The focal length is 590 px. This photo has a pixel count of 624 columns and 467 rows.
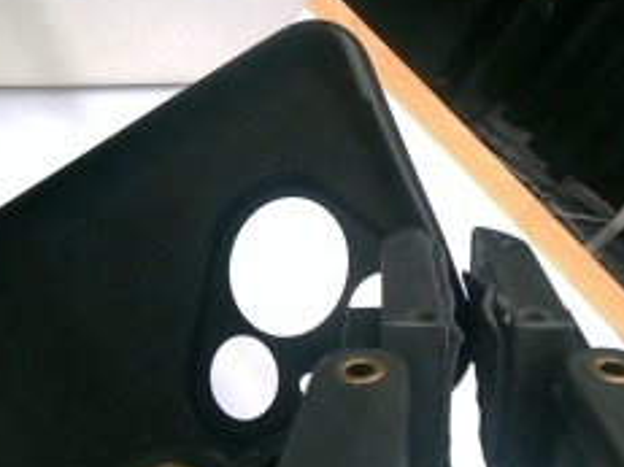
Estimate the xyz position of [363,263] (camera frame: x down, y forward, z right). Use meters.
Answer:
(0.005, 0.095, 0.009)

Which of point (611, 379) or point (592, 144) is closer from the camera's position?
point (611, 379)

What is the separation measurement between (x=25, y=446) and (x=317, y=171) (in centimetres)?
7.5

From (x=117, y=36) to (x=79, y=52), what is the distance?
0.020 meters

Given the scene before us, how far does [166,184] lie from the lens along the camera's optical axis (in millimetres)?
111

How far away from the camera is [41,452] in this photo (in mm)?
113

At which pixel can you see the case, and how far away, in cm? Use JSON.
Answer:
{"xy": [71, 363], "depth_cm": 11.4}

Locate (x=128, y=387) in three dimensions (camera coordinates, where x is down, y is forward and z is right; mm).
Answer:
(27, 107, -31)

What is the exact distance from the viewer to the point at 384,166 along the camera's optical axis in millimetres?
93

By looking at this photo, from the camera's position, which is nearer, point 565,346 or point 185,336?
point 565,346

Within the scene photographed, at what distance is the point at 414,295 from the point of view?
0.075m

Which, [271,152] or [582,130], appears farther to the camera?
[582,130]

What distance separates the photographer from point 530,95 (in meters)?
2.061

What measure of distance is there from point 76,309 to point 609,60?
208.3 centimetres

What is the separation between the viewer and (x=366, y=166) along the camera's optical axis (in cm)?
9.5

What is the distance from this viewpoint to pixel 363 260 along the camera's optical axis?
95 millimetres

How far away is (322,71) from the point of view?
0.097 meters
